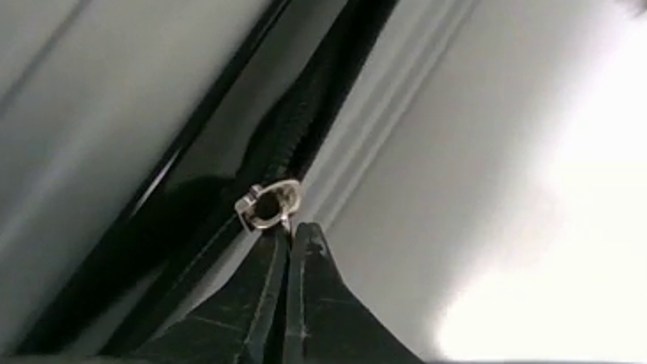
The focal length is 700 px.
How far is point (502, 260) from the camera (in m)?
0.247
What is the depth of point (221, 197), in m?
0.150
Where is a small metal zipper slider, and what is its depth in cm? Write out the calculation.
Pixel: (267, 205)
Edges: (235, 205), (299, 205)
Apparent span = 299 - 235 = 64 px
Real span ≈ 1.4 cm
Distance = focal length × real span / apparent span = 700 × 1.4 / 64 = 15.3 cm
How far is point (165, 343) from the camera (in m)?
0.083
